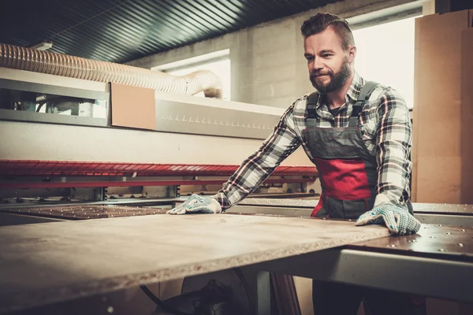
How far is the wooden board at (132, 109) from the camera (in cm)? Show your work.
Endpoints: (132, 86), (132, 128)
Actual size ~ 27.0 cm
Size in the image = 128 - 86 = 42 px
Focal length ~ 420 px
Distance = focal length * actual size / size in the image = 420 * 27.0 / 42 = 270.0 cm
